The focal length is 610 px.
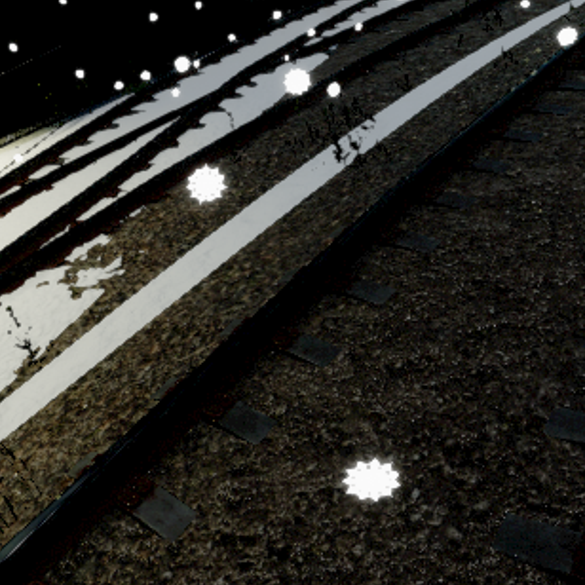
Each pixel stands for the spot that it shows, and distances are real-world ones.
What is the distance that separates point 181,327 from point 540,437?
2.35 metres

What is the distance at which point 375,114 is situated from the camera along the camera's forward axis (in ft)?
25.5

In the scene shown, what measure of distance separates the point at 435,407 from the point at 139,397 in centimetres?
168

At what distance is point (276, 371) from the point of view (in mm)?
3639

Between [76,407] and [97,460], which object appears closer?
[97,460]

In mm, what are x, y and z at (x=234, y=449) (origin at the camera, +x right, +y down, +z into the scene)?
(-316, 776, 3189)

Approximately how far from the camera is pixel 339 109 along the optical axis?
26.5 feet

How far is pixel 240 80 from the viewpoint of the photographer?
10.0 metres

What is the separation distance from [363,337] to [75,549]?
193 cm

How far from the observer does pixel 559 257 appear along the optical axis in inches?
161

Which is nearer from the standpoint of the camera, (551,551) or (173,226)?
(551,551)

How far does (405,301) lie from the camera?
4.01 metres

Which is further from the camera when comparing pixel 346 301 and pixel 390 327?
pixel 346 301

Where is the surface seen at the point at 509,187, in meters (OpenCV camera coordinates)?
(1.68, -0.87, 5.06)

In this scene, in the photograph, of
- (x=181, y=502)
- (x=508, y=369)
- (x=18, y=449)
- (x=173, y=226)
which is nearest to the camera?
(x=181, y=502)

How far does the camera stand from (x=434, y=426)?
10.2 feet

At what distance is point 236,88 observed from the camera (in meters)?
9.79

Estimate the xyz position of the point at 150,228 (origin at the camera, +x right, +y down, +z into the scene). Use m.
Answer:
(-1.43, -0.64, 5.89)

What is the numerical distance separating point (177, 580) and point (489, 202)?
11.7 feet

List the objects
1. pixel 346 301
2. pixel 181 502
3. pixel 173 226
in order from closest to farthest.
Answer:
1. pixel 181 502
2. pixel 346 301
3. pixel 173 226

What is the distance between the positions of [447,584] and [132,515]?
1.37 m

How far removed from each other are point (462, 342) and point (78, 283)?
323 centimetres

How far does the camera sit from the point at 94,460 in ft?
10.2
